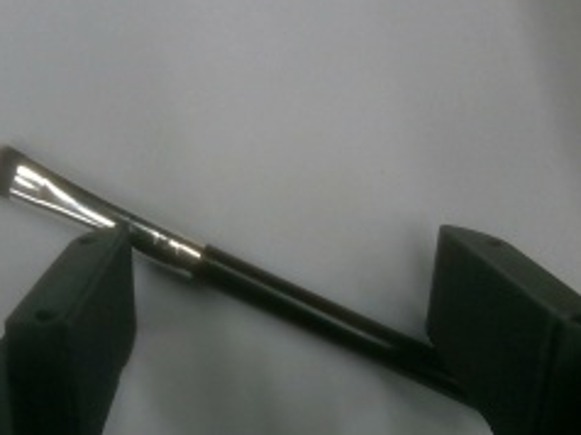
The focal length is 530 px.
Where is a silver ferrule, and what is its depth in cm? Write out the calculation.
Pixel: (37, 186)
Edges: (13, 174), (193, 267)
Span in the image = √((193 − 13)² + (267 − 174)²) = 203 px
Real span ≈ 4.3 cm
Depth = focal length × real span / span in the image = 530 × 4.3 / 203 = 11.2 cm
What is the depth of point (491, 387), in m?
0.08
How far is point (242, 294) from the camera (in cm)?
10.9
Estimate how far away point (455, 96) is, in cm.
11.7
